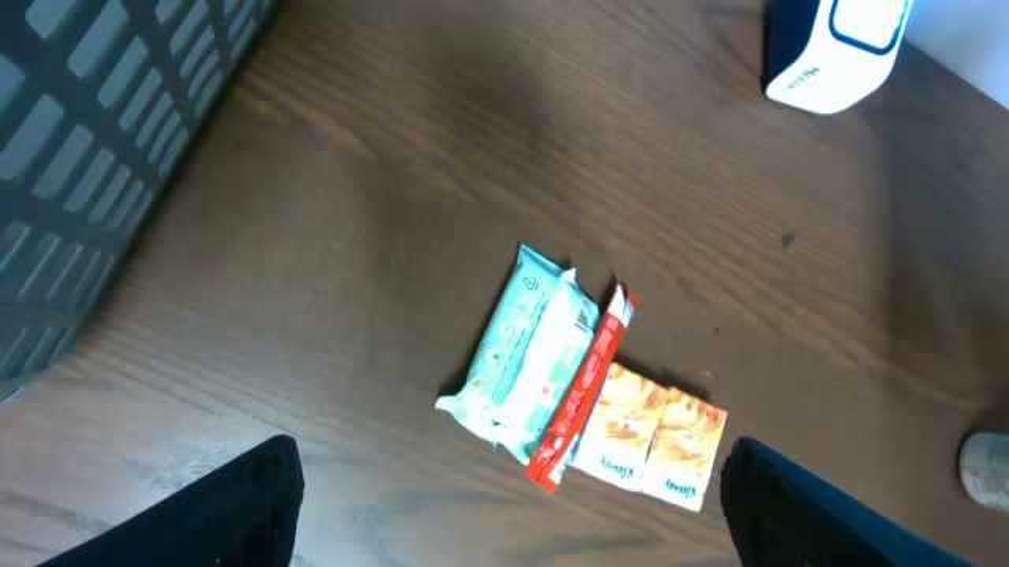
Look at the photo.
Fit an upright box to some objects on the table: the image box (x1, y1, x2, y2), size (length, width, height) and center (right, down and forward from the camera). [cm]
1. red stick packet: [527, 284, 639, 493], [14.6, 2.5, 3.2], [5.4, 6.7, 35.2] cm
2. light blue tissue packet: [435, 246, 599, 465], [12.4, 6.9, 2.6], [1.3, 4.5, 34.4] cm

